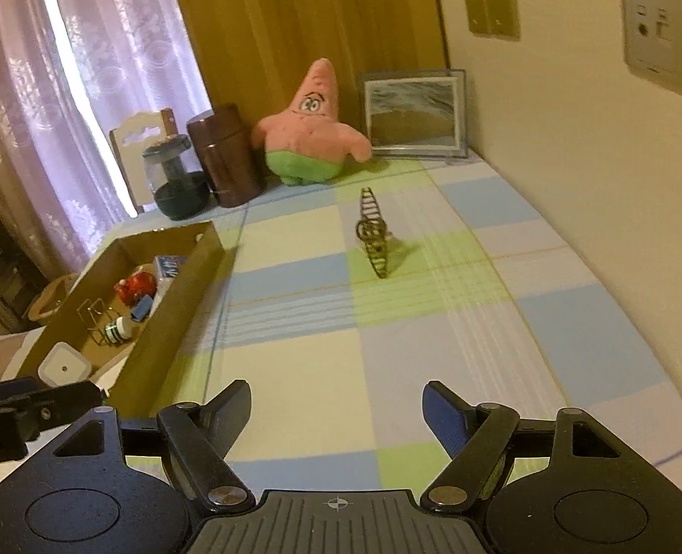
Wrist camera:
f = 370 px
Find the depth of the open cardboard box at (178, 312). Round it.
The camera is 44 centimetres from the open cardboard box at (178, 312).
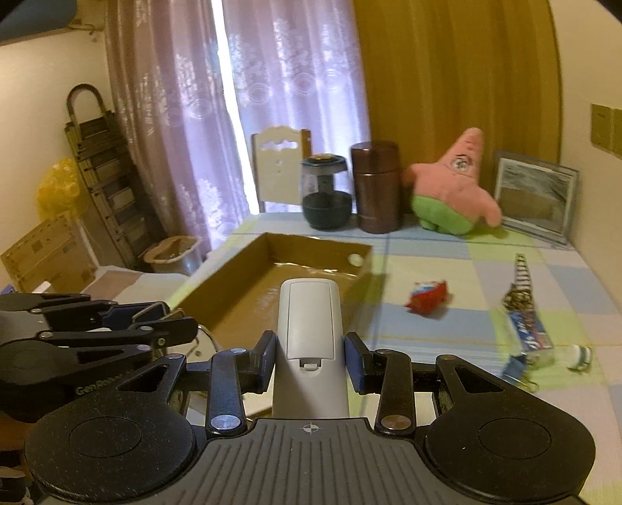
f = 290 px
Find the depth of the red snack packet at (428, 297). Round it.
The camera is 38 centimetres from the red snack packet at (428, 297).
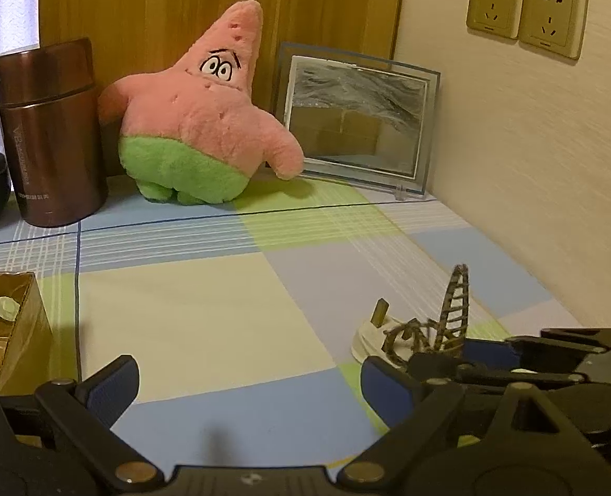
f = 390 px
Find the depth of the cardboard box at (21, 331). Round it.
The camera is 18 centimetres from the cardboard box at (21, 331).
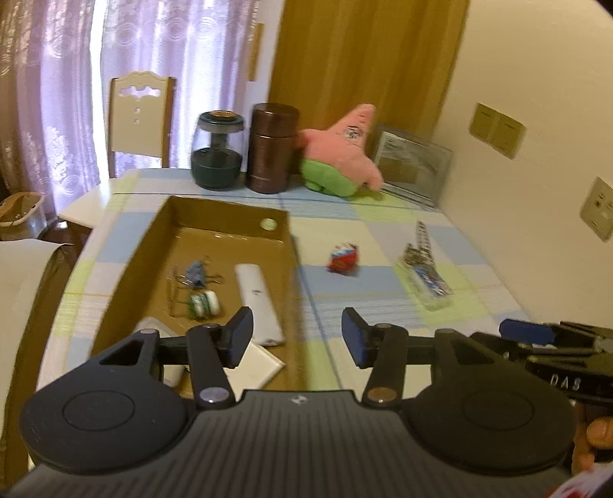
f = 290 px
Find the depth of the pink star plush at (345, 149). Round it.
The camera is 62 centimetres from the pink star plush at (345, 149).
